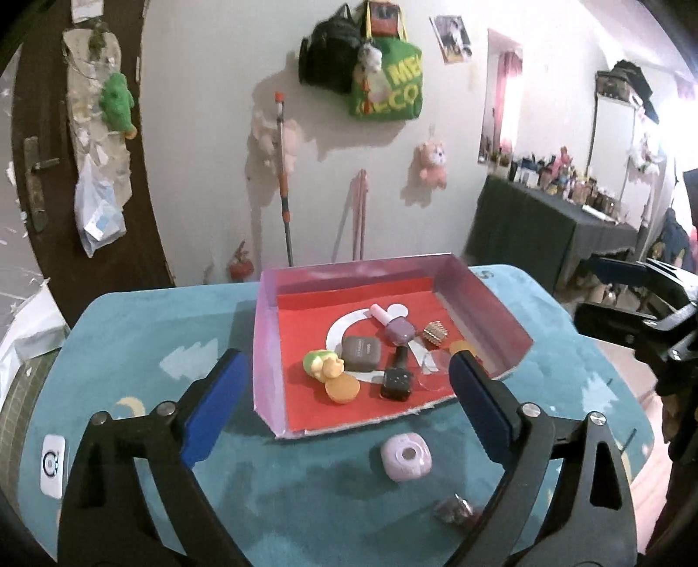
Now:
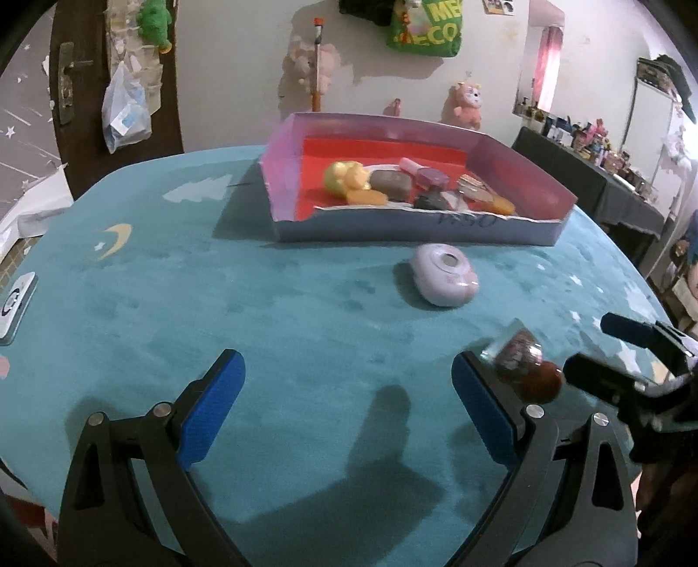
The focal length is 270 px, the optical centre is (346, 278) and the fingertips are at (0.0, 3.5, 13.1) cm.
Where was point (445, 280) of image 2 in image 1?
[405, 472]
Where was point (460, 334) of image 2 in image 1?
[418, 499]
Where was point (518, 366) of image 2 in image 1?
[454, 520]
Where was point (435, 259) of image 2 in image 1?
[398, 456]
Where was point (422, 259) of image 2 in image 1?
[389, 455]
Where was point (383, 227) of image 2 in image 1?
[358, 425]
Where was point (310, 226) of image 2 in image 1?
[301, 437]
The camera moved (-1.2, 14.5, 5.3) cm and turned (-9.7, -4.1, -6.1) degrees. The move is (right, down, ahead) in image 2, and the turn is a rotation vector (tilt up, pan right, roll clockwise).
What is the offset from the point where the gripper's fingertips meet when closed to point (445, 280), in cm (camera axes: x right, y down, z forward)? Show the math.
Same point in image 1: (405, 472)
Lens distortion: too large to triangulate
Depth ≈ 16.3 cm
Right of the camera ≈ 6.3 cm
Down from the camera ≈ 0.1 cm
From the fingertips = (right, down, depth) - fingertips = (6.3, 0.1, 16.3) - (0.0, 3.5, 13.1) = (6.3, -3.4, 3.2) cm
Is that point where the fingertips would close? no
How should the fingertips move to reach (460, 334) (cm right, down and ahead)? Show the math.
Same point in image 1: (418, 499)
Lens distortion: too large to triangulate
Depth ≈ 15.9 cm
Right of the camera ≈ 7.3 cm
Down from the camera ≈ 3.6 cm
From the fingertips = (right, down, depth) - fingertips = (7.3, 3.6, 15.9) - (0.0, 3.5, 13.1) = (7.3, 0.1, 2.8) cm
Is that point where the fingertips would close? no
